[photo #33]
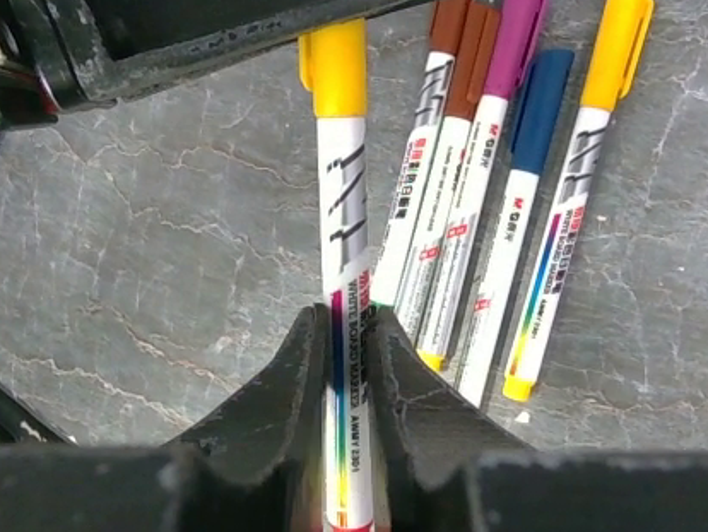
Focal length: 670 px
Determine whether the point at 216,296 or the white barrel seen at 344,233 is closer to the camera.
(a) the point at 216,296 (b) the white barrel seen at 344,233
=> (b)
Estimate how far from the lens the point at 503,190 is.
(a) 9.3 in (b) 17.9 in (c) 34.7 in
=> (a)
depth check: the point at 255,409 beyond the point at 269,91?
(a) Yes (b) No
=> (b)
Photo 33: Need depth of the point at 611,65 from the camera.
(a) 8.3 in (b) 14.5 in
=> (a)
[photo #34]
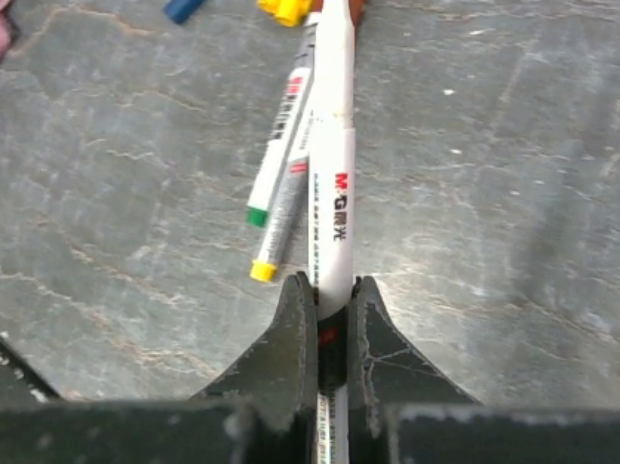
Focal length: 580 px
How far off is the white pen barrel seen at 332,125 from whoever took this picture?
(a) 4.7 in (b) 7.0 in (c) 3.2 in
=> (a)
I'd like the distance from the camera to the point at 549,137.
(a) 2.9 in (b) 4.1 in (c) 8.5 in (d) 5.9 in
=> (c)
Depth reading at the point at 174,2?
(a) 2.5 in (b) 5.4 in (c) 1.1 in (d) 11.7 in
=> (d)
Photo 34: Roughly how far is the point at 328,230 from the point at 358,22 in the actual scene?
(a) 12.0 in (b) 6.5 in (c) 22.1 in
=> (b)
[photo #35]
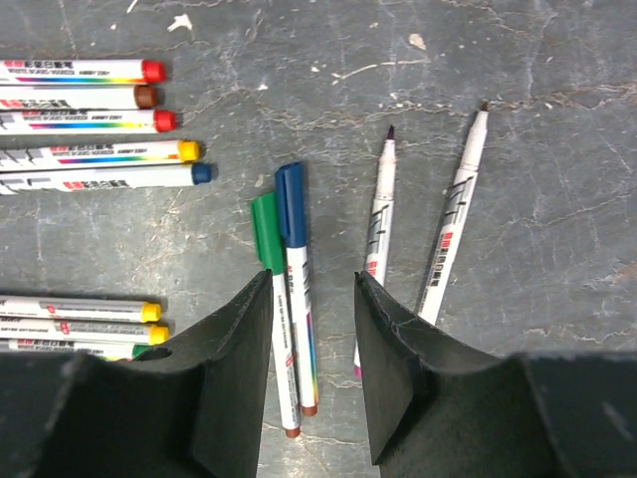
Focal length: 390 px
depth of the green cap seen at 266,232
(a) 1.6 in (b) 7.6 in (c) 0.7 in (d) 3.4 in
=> (b)
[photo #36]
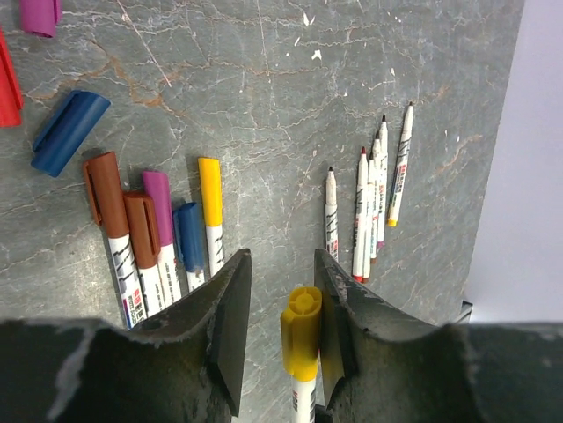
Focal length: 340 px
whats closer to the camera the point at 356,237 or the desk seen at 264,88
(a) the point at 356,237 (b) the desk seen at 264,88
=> (b)
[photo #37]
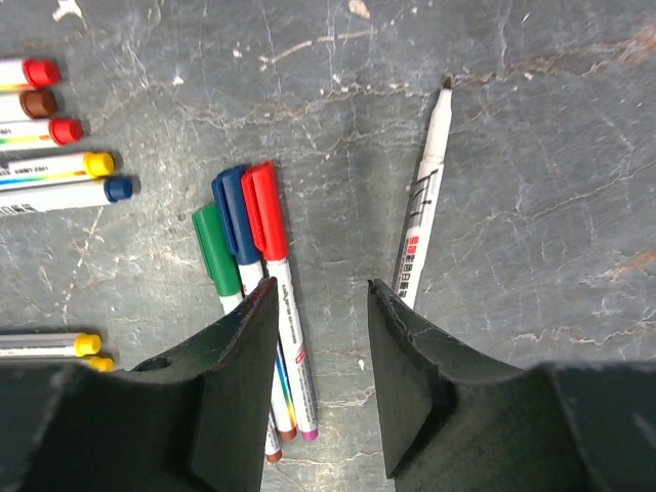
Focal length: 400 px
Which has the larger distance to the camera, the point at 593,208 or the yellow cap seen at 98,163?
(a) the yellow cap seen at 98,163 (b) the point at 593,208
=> (b)
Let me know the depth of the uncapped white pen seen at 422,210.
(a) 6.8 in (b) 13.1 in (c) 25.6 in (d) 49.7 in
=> (a)
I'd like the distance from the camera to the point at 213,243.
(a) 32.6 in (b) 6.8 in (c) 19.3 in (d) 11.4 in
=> (b)
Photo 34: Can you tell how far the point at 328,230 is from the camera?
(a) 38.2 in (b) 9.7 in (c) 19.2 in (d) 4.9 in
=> (d)
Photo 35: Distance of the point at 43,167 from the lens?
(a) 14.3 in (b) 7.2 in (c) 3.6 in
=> (b)
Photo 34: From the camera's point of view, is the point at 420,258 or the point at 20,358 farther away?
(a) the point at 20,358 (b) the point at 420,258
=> (a)
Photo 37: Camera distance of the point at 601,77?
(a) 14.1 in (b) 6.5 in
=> (b)
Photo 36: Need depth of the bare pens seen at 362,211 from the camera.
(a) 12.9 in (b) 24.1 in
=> (a)
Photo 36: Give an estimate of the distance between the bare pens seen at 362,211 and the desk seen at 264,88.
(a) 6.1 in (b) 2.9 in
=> (a)
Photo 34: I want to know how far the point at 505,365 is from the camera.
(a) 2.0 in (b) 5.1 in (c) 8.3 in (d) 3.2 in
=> (c)
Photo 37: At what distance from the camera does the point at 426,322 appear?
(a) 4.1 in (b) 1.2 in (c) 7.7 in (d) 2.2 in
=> (a)
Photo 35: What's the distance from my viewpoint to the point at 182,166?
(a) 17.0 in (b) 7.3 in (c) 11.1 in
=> (b)
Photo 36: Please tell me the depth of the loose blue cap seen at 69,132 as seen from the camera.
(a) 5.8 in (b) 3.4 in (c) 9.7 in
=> (a)
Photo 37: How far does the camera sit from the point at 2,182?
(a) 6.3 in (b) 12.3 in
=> (a)
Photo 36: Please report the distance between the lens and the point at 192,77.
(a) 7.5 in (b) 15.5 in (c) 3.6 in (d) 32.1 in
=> (a)
